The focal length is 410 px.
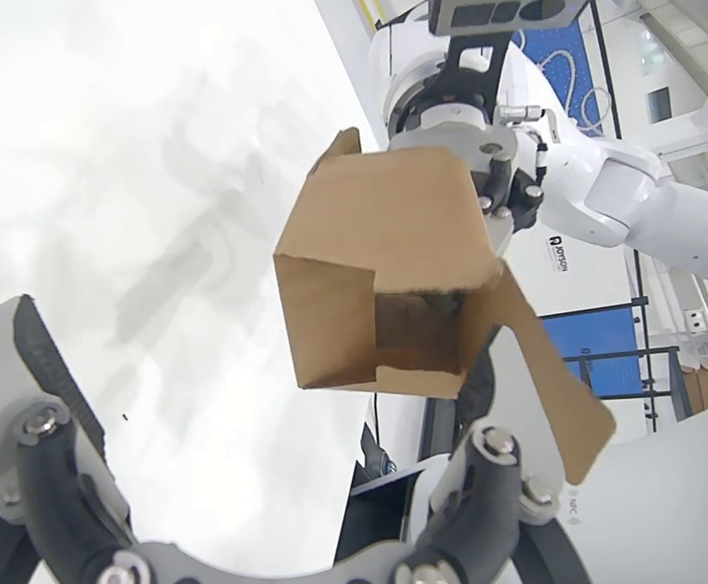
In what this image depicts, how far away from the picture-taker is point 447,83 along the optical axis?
27.5 centimetres

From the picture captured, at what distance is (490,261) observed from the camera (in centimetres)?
14.8

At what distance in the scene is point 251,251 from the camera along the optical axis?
0.368m

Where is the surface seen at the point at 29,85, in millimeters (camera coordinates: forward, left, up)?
(209, 187, 122)

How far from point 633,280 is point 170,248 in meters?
3.988

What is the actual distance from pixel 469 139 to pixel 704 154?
6094mm

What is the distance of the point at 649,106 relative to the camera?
194.50 inches

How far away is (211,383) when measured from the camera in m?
0.296

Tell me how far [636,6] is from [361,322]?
22.147ft

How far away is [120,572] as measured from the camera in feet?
0.165

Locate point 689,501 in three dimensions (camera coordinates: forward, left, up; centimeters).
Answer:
(40.6, -31.0, -19.2)

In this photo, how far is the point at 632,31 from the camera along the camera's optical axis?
16.097ft

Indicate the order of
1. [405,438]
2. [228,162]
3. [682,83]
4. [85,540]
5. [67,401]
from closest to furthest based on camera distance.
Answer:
[85,540] → [67,401] → [228,162] → [405,438] → [682,83]

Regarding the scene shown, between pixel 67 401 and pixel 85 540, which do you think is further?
pixel 67 401

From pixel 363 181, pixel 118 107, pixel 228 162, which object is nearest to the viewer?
pixel 363 181

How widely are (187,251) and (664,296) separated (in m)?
4.712

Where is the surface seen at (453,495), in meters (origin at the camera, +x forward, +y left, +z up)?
(0.083, -0.020, -0.040)

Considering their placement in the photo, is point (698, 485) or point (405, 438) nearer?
point (698, 485)

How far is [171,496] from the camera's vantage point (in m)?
0.247

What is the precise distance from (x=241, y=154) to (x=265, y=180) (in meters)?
0.038

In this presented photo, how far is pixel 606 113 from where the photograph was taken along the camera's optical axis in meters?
2.859
